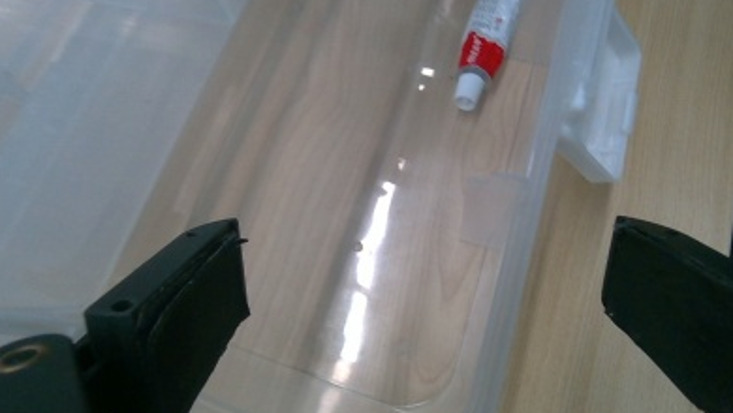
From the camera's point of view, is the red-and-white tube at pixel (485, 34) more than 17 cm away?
yes
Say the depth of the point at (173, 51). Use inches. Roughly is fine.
about 12 in
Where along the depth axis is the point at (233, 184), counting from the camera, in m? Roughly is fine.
about 0.26 m
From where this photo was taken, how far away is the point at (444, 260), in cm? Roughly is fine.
about 22 cm
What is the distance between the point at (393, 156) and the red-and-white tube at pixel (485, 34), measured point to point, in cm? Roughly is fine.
about 9 cm
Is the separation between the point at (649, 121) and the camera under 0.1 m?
no
